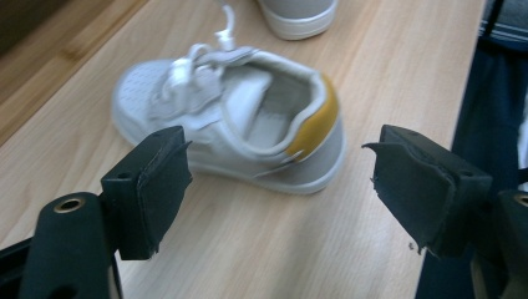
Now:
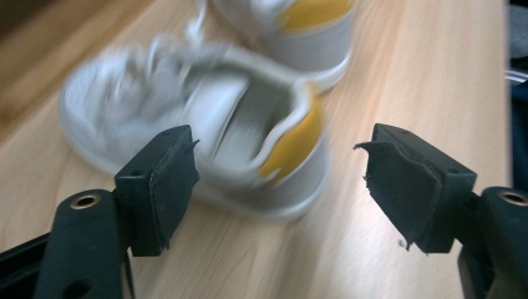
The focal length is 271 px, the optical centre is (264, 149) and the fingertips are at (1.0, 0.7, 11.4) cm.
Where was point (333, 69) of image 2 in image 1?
[321, 14]
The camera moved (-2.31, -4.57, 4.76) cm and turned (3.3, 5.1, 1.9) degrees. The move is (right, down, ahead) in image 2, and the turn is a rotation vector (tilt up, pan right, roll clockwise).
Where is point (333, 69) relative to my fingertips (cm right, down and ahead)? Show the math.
Match in image 1: (321, 14)
Lens distortion: small
With the camera's turn undone = (321, 14) rotated by (-3.3, -5.1, -1.9) degrees = (291, 33)
Disparity in x = 291 - 333 = -42 px
Pixels from centre = 291 - 264 = 27 px
Depth = (focal length * move right - pixels from centre * move ahead) / disparity = (271 * (-2.31) - 27 * 4.76) / (-42) = (-626.01 - 128.52) / (-42) = -754.53 / (-42) = 18.0 cm
Right of the camera = (x - centre x) * depth / focal length = (333 - 264) * 18.0 / 271 = 4.6 cm
Down from the camera = (y - centre y) * depth / focal length = (69 - 149) * 18.0 / 271 = -5.3 cm
From the fingertips = (right, down, depth) - fingertips = (4.6, -5.3, 18.0) - (1.0, 0.7, 11.4) = (3.6, -6.0, 6.6) cm
Would closing now pinch that exact spot? no
